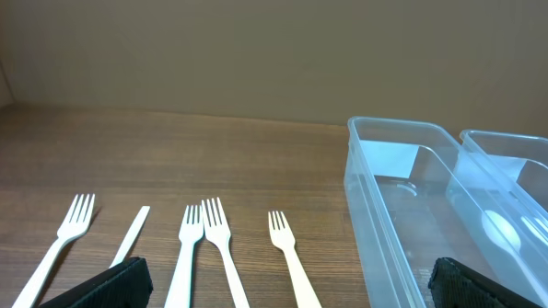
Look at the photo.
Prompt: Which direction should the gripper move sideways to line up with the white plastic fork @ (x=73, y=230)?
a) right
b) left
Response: b

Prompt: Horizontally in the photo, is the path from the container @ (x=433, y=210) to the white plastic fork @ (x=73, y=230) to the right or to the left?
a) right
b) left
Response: b

